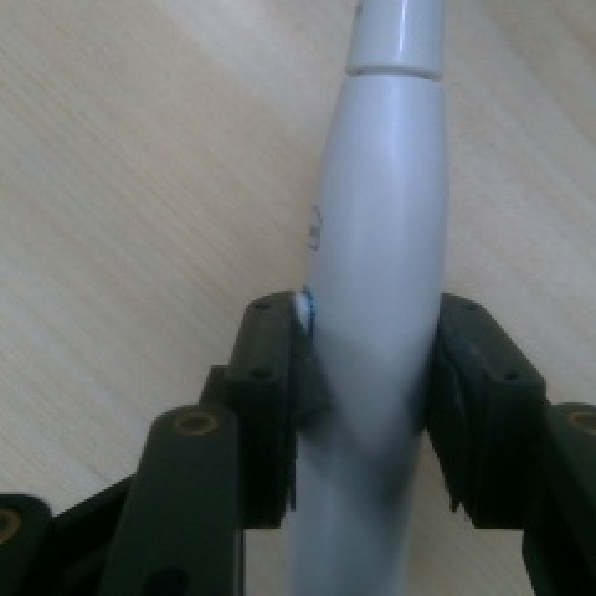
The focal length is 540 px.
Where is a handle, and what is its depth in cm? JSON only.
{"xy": [386, 187], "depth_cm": 8.1}
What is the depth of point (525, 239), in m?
0.134
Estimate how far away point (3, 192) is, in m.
0.140
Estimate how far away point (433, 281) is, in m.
0.087
